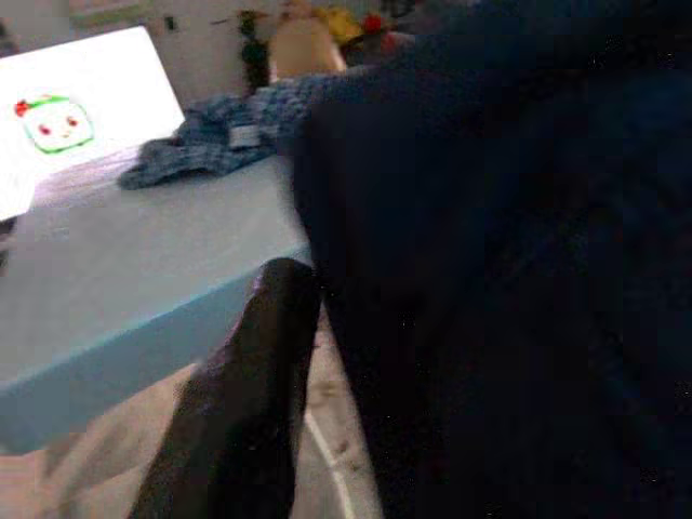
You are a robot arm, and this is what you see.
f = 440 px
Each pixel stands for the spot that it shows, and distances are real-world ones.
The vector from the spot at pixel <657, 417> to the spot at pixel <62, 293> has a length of 40.2 centimetres.
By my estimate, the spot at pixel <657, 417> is 6.4 centimetres from the camera.
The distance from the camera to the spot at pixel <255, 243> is 35.2 centimetres.
